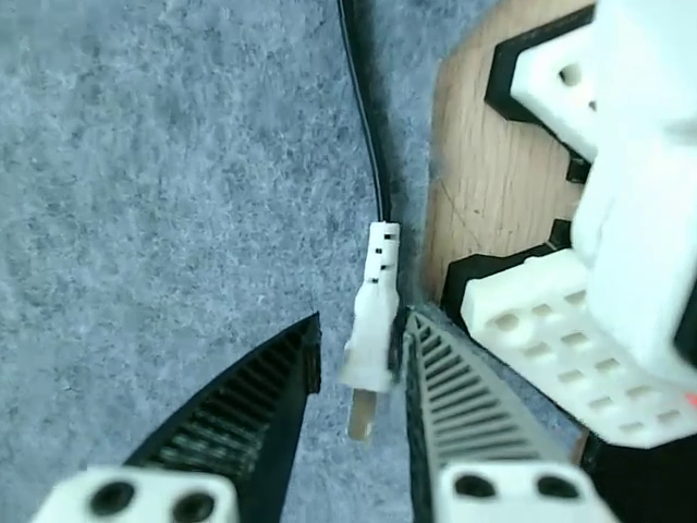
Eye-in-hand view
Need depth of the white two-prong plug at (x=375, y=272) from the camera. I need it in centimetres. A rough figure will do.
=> 12 centimetres
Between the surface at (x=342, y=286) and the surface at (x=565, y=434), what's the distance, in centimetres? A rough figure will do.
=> 8 centimetres
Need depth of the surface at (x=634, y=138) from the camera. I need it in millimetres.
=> 79 millimetres
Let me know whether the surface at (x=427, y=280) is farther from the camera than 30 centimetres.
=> nope
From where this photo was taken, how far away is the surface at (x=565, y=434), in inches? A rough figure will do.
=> 6 inches
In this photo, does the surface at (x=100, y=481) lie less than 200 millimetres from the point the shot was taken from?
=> yep
